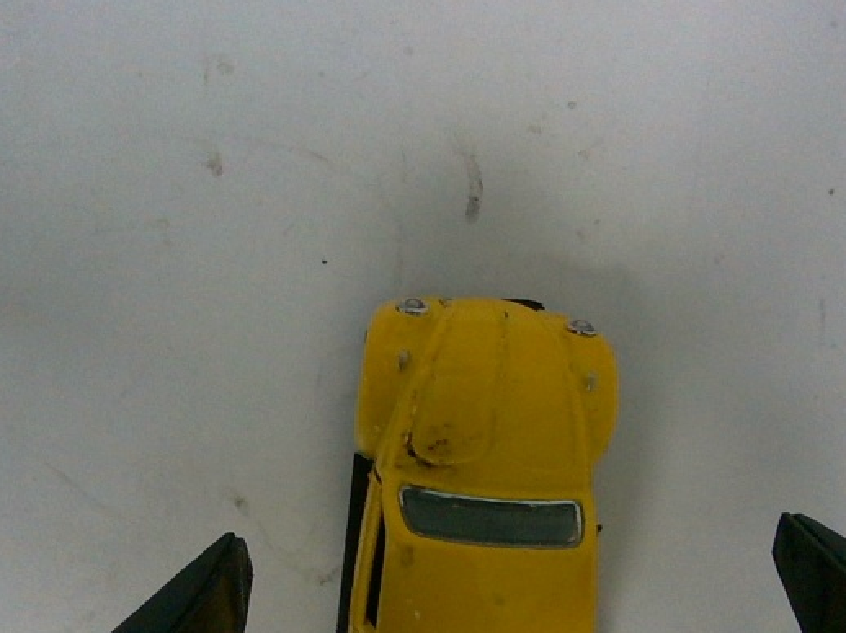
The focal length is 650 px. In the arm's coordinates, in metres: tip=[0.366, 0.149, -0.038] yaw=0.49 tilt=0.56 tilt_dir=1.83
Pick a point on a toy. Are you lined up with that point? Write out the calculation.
Toy: pixel (472, 632)
Going straight down, the gripper lands at: (482, 538)
Gap right in the picture ~ -0.003 m
Gap up in the picture ~ -0.013 m
Picture right, in the arm's axes = (cos(yaw), sin(yaw)) = (cos(0.49), sin(0.49)) = (0.882, 0.471)
Picture up, in the arm's axes = (-sin(yaw), cos(yaw)) = (-0.471, 0.882)
Move = gap right * picture right + gap up * picture up = -0.003 * (0.882, 0.471) + (-0.013) * (-0.471, 0.882) = (0.003, -0.013) m
New position = tip + move = (0.366, 0.149) + (0.003, -0.013) = (0.369, 0.136) m
Distance to move = sqrt(0.003**2 + (-0.013)**2) = 0.013 m
Lined up (within 0.02 m)? 0.013 < 0.02, so yes
